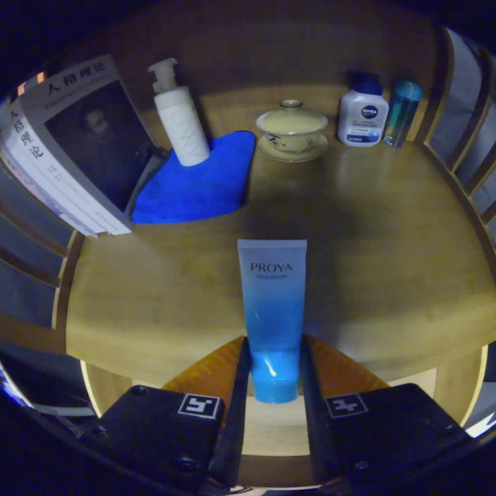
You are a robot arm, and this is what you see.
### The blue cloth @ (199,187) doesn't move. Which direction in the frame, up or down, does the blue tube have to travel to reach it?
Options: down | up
up

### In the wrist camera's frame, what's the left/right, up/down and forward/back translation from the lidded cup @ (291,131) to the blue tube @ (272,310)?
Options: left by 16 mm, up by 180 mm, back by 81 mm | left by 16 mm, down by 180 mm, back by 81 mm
left by 16 mm, down by 180 mm, back by 81 mm

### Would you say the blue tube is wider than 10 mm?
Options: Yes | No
Yes

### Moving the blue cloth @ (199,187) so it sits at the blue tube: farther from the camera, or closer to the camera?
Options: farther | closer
closer

